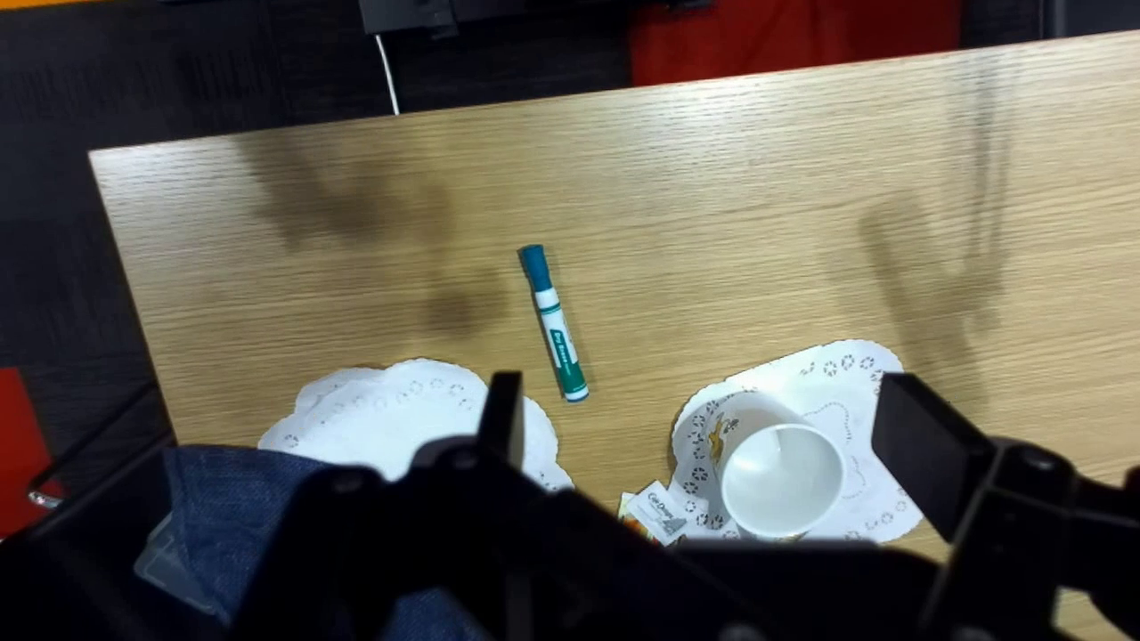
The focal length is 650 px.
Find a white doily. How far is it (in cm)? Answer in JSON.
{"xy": [370, 412], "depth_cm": 53.9}
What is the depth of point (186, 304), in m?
0.505
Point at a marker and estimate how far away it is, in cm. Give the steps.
Pixel: (572, 381)
Edge pixels: (529, 245), (578, 400)
Size in pixels = sqrt((578 - 529)^2 + (400 - 245)^2) = 163 px
Actual size ≈ 13.3 cm
Distance = focal length * actual size / size in pixels = 650 * 13.3 / 163 = 53.0 cm
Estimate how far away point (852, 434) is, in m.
0.577
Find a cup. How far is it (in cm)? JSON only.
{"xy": [777, 459], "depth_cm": 55.4}
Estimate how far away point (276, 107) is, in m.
1.151
